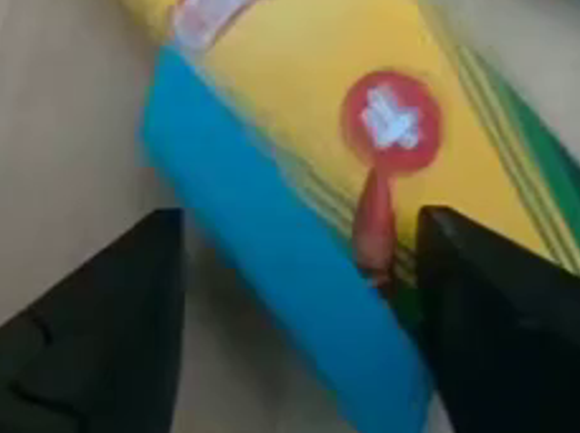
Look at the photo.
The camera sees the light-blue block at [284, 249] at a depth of 0.09 m.
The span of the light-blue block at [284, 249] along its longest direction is 0.05 m.
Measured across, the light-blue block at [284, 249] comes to 0.01 m.
